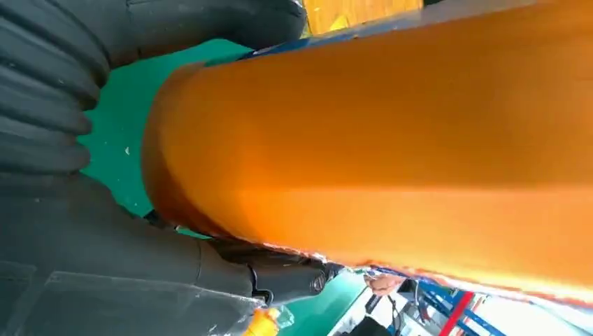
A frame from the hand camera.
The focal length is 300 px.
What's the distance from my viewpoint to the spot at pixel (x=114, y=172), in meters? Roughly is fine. Approximately 0.24 m
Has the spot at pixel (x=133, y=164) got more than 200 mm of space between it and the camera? Yes
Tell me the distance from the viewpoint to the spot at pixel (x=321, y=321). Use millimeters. Approximately 666 mm
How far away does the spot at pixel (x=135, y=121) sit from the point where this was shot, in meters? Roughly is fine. Approximately 0.24 m
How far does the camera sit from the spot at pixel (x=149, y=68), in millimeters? Approximately 225 mm
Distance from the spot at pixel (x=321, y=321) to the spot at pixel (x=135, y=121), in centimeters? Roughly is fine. Approximately 60 cm
